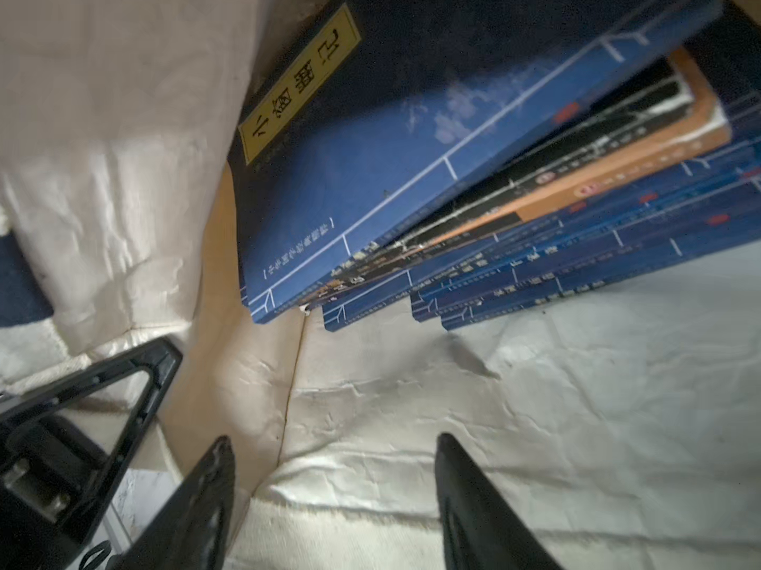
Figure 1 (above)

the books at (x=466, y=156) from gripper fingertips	96mm.
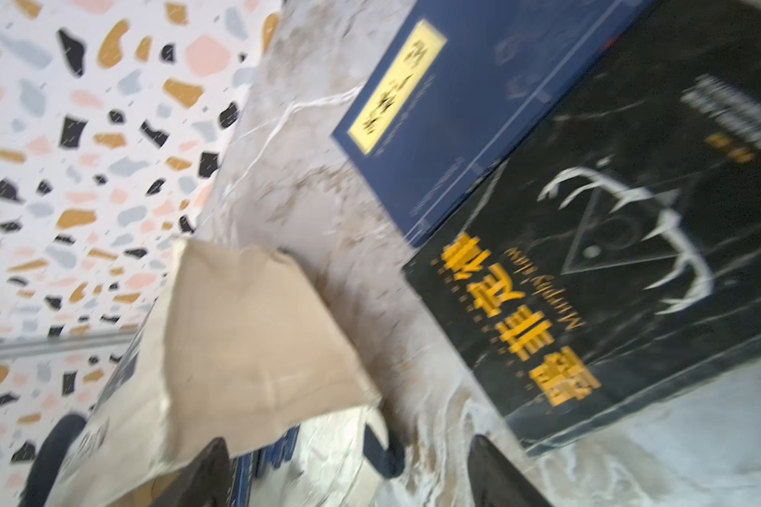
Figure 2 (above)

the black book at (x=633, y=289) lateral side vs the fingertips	Right.
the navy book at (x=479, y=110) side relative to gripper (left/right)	Right.
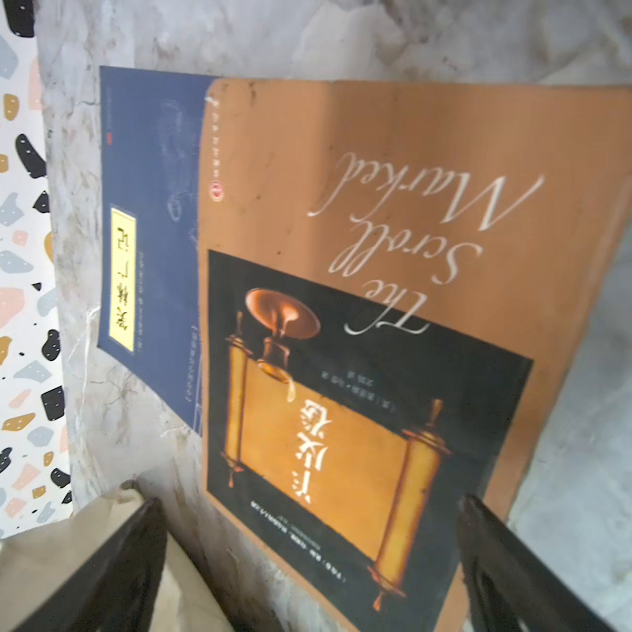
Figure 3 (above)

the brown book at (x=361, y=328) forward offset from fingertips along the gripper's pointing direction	54mm.
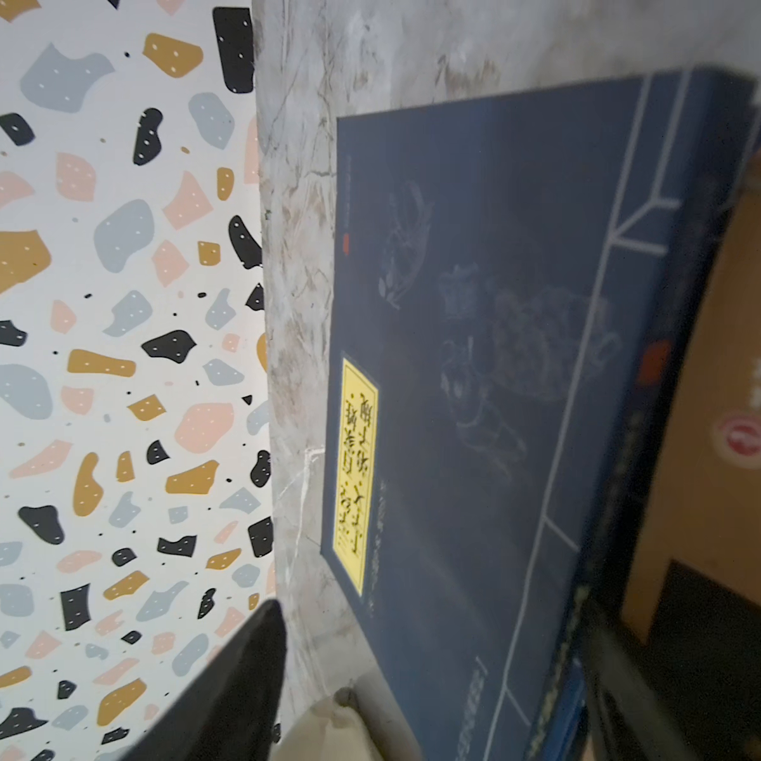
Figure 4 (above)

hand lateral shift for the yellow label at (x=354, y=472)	Left 31mm.
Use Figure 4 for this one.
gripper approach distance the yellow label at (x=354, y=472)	71mm.
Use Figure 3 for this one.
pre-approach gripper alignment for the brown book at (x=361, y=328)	Right 18mm; up 24mm.
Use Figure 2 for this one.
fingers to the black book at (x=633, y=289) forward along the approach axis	82mm.
